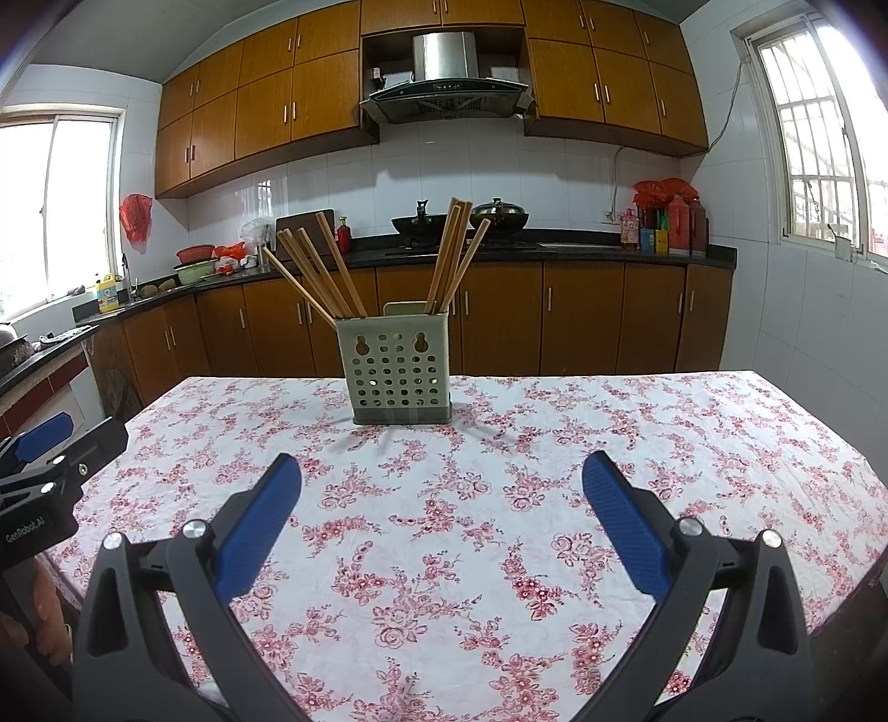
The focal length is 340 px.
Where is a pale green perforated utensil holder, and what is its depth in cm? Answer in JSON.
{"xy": [395, 357], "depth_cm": 39.3}
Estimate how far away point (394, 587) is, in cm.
20.8
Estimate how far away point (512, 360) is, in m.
1.60
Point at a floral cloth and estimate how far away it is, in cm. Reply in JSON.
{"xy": [442, 572], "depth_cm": 22.1}
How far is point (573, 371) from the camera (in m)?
1.60
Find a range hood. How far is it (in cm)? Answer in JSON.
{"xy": [445, 86], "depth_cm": 124.1}
